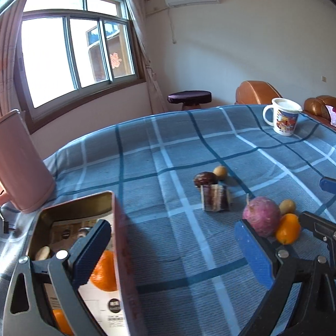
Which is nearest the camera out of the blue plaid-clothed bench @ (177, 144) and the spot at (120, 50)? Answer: blue plaid-clothed bench @ (177, 144)
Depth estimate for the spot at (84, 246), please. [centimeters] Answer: 7.3
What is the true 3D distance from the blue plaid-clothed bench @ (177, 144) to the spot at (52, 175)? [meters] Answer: 0.345
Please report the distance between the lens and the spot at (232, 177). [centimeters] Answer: 26.8
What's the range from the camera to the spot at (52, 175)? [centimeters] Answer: 34.0
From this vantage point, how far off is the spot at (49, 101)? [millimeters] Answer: 890
